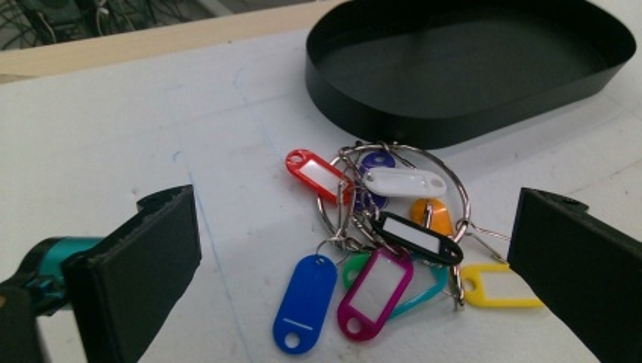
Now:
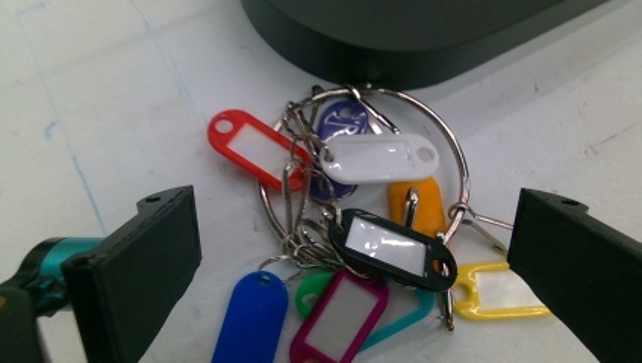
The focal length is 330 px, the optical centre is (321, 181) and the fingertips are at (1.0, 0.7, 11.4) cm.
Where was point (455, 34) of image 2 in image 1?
[454, 111]
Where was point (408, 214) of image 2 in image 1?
[425, 220]
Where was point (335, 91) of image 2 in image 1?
[371, 145]
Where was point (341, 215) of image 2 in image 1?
[379, 214]
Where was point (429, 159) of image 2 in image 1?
[439, 186]
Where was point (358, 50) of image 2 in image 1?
[386, 116]
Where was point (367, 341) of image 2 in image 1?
[396, 310]
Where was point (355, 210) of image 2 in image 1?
[388, 213]
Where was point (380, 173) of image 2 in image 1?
[405, 190]
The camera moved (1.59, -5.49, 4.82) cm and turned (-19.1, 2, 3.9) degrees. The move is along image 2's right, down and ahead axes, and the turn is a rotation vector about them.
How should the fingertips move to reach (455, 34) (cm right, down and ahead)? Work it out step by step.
Match in image 1: (454, 111)
Lens distortion: small
Corrected for the turn = (454, 111) rotated by (19.1, -2, -3.9) degrees = (449, -26)
Disparity in y = -26 - 34 = -60 px
Pixels from centre = -26 - 181 = -207 px
Depth = (focal length · move down - pixels from centre · move ahead) / disparity = (330 · (-5.49) - (-207) · 4.82) / (-60) = (-1811.7 - (-997.74)) / (-60) = -813.96 / (-60) = 13.6 cm
Right of the camera = (x - centre x) · depth / focal length = (455 - 321) · 13.6 / 330 = 5.5 cm
Down from the camera = (y - centre y) · depth / focal length = (34 - 181) · 13.6 / 330 = -6.1 cm
From the fingertips = (right, down, depth) - fingertips = (5.5, -6.1, 13.6) - (1.0, 0.7, 11.4) = (4.5, -6.8, 2.2) cm
Would the fingertips close on that exact spot? no
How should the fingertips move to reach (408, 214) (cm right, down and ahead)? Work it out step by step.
Match in image 1: (425, 220)
Lens distortion: small
Corrected for the turn = (425, 220) rotated by (19.1, -2, -3.9) degrees = (413, 102)
Disparity in y = 102 - 214 = -112 px
Pixels from centre = 102 - 181 = -79 px
Depth = (focal length · move down - pixels from centre · move ahead) / disparity = (330 · (-5.49) - (-79) · 4.82) / (-112) = (-1811.7 - (-380.78)) / (-112) = -1430.92 / (-112) = 12.8 cm
Right of the camera = (x - centre x) · depth / focal length = (408 - 321) · 12.8 / 330 = 3.4 cm
Down from the camera = (y - centre y) · depth / focal length = (214 - 181) · 12.8 / 330 = 1.3 cm
From the fingertips = (right, down, depth) - fingertips = (3.4, 1.3, 12.8) - (1.0, 0.7, 11.4) = (2.4, 0.6, 1.4) cm
Would the fingertips close on that exact spot? maybe
